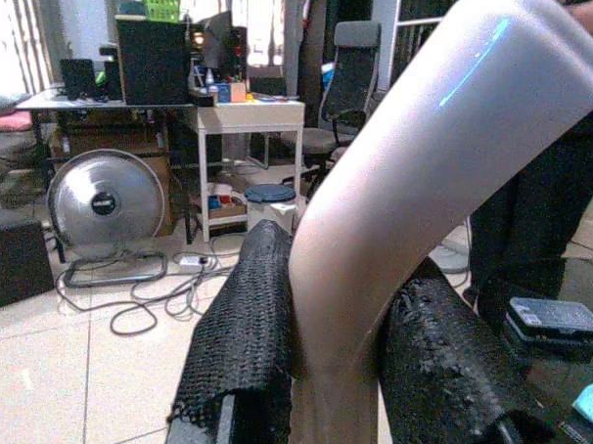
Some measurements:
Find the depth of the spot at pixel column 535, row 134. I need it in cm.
6.4 cm
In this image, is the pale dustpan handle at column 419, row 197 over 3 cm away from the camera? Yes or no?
yes
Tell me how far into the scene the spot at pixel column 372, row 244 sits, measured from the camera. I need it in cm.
6.5 cm
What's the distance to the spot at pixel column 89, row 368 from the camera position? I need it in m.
1.093 m
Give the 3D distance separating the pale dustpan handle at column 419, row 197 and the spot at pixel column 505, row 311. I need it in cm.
86.9 cm
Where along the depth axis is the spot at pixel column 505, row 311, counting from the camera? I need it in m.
0.809 m
